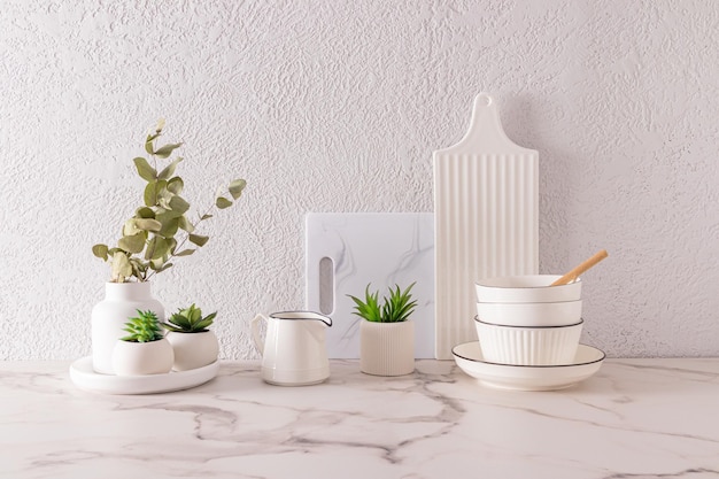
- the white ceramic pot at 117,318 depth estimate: 147.0 centimeters
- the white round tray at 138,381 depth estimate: 141.6 centimeters
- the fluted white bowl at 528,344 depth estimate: 141.7 centimeters
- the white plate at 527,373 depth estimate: 140.3 centimeters
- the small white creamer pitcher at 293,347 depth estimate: 146.4 centimeters
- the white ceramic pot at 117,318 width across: 9.6 centimeters
